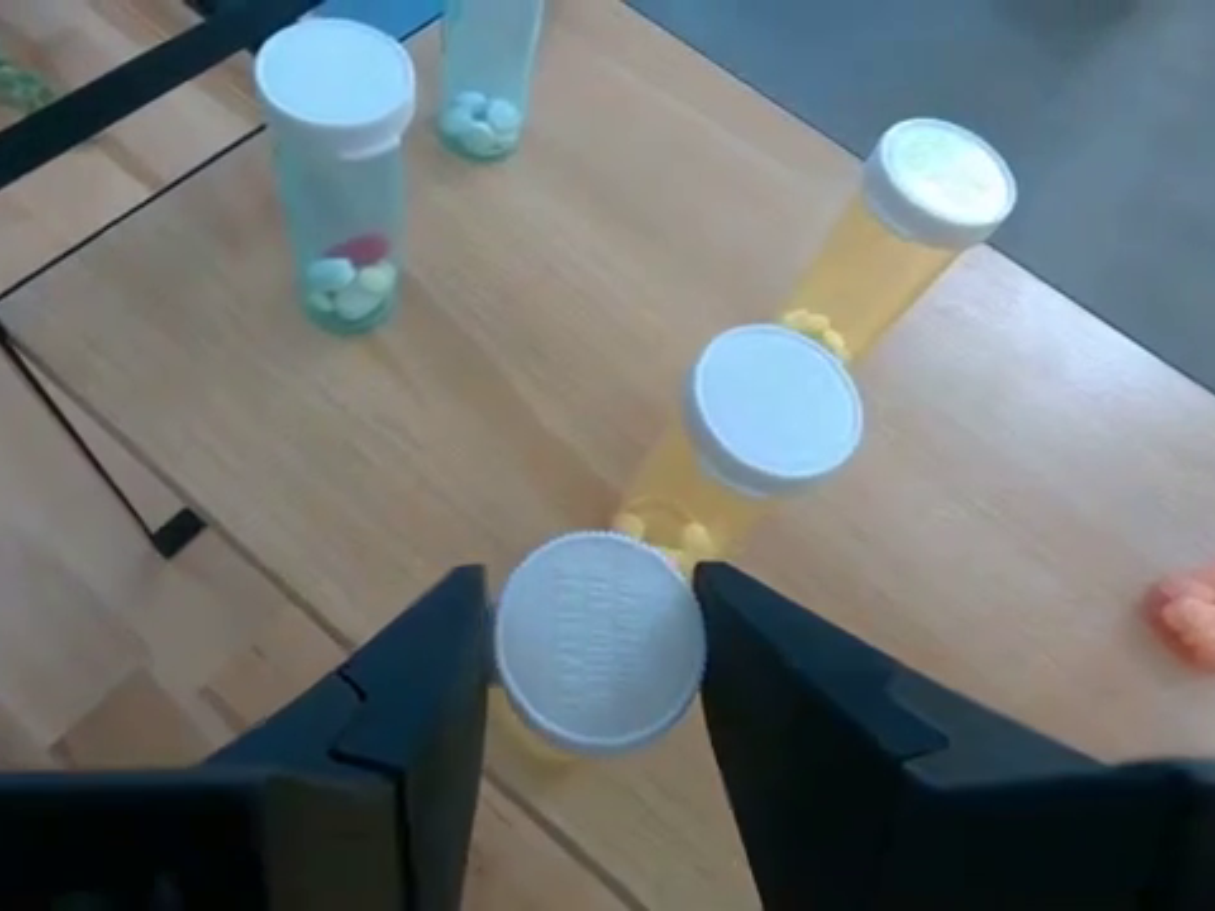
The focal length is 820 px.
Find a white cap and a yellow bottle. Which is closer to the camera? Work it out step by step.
White cap: at (601, 628), depth ≈ 9.9 cm
Yellow bottle: at (932, 203), depth ≈ 14.5 cm
Compare the depths: 9.9 < 14.5
Closer: white cap
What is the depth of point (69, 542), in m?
0.30
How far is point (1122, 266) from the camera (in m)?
1.73
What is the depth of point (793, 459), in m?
0.12
